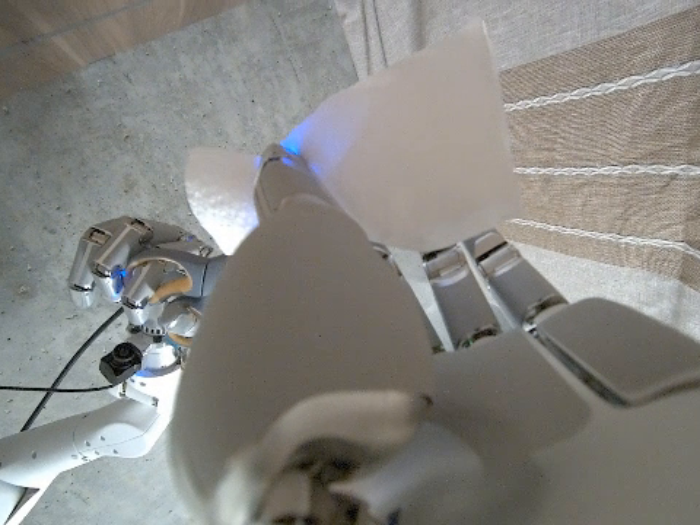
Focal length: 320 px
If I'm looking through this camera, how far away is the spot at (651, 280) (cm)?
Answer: Around 46.1 cm.
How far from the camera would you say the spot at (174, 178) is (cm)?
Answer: Roughly 74.4 cm from the viewpoint.
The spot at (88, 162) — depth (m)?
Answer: Somewhere near 0.683 m.
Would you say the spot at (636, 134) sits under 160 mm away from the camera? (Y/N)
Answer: N.
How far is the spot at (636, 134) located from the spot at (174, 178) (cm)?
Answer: Estimated: 82.4 cm.
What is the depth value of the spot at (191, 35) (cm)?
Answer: Looks like 69.9 cm.
